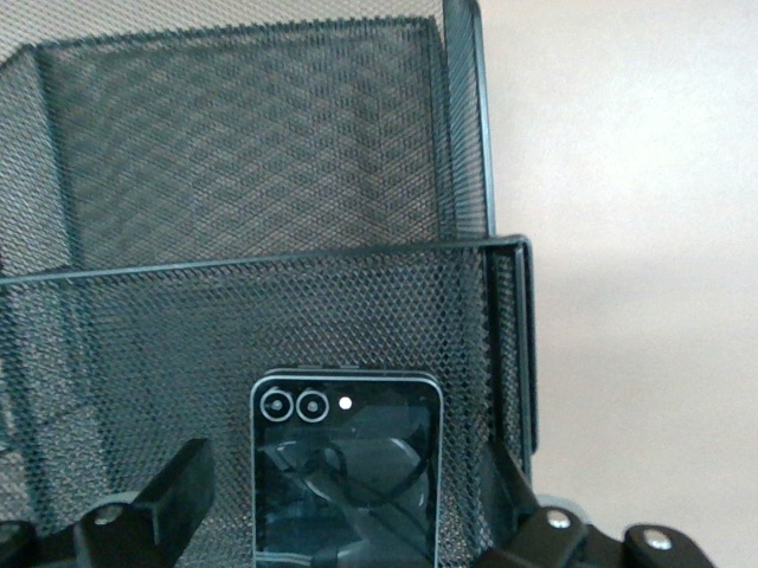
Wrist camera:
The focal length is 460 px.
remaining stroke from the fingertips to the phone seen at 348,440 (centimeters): 0.7
